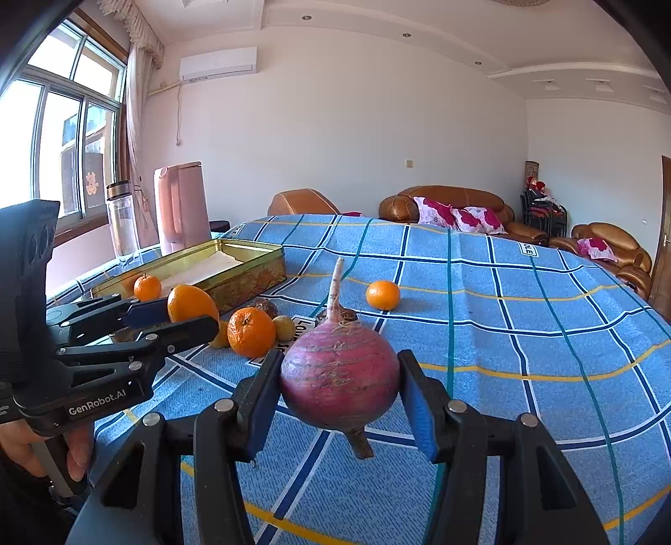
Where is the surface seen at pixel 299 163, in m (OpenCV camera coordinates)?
(-0.400, -1.279, 2.399)

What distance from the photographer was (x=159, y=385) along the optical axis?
0.179 metres

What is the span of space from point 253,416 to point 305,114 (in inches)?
110.86

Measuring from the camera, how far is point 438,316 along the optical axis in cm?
28.1

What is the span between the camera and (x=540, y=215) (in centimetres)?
271.8

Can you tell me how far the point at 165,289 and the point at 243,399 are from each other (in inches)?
15.07

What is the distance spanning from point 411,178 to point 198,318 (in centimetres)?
309.9

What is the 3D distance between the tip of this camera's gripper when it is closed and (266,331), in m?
0.111

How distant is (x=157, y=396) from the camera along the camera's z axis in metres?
0.166

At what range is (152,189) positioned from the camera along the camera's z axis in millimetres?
1933

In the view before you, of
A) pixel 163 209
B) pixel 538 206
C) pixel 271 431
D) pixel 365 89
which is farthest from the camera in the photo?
pixel 538 206

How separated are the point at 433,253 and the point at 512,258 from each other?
0.143 metres

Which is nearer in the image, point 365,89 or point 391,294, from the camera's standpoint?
point 391,294

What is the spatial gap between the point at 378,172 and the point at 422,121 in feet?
3.046

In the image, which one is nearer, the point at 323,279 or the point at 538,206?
the point at 323,279

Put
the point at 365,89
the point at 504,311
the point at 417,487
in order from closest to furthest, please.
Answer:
the point at 417,487 < the point at 504,311 < the point at 365,89

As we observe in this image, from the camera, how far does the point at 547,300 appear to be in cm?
27.7

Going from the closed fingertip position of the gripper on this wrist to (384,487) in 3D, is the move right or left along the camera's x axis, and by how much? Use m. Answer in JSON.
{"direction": "right", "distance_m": 0.025}

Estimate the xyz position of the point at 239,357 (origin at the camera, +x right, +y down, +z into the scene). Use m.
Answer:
(-0.094, 0.065, 0.227)

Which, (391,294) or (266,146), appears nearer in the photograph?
(391,294)

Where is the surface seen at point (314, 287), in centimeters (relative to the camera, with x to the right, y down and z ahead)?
(-3.3, -0.1, 35.6)

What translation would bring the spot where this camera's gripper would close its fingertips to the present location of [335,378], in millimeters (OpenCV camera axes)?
(-2, -5, -41)

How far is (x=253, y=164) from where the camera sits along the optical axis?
2271 mm

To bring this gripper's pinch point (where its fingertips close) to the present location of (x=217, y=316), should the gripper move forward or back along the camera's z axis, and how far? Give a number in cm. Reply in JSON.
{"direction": "forward", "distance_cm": 3.7}

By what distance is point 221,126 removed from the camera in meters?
1.991

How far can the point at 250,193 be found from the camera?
94.02 inches

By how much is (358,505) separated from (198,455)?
104 mm
